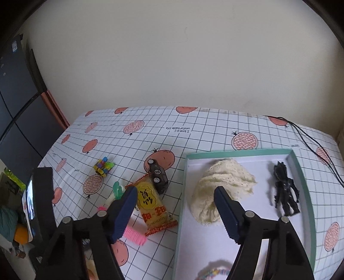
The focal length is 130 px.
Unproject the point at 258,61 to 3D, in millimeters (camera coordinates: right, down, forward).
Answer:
(231, -247, 245)

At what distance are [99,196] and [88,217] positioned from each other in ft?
0.19

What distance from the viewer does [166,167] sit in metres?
0.27

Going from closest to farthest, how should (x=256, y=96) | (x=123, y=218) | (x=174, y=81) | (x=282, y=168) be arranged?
(x=123, y=218) → (x=282, y=168) → (x=256, y=96) → (x=174, y=81)

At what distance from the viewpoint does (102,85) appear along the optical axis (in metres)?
0.55

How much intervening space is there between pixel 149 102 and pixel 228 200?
1.634 ft

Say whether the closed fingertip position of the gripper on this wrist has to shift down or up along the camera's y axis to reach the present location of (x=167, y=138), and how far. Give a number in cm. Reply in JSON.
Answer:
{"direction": "up", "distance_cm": 7.0}

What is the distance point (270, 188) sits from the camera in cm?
18.4

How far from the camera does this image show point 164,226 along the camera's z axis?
18.3cm

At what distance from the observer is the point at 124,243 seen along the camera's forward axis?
0.587 ft

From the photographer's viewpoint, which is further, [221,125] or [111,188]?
[221,125]

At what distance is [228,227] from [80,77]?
3.048ft

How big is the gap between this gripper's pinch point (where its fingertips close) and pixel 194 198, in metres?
0.07

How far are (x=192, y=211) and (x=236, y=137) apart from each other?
0.650 ft

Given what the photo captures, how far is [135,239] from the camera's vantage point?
0.16 m

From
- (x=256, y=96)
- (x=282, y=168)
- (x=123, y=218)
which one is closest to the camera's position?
(x=123, y=218)

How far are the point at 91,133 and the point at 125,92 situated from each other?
23.1 cm

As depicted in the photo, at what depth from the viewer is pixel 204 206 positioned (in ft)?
0.62

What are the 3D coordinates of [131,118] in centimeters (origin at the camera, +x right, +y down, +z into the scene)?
(-15.1, -11.9, 44.1)

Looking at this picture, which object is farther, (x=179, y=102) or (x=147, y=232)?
(x=179, y=102)

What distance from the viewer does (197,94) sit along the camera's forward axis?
401 mm

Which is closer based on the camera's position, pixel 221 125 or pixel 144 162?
pixel 144 162

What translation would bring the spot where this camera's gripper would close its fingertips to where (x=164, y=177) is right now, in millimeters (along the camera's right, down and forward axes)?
(-18, 7, 99)

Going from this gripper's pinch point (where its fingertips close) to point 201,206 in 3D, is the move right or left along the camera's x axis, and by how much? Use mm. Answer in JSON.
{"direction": "right", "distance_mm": 41}

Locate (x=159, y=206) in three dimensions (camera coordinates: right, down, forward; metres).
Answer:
(-0.023, 0.085, 0.191)

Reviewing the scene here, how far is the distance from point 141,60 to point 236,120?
37.9cm

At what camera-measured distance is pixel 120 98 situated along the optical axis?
55.8 centimetres
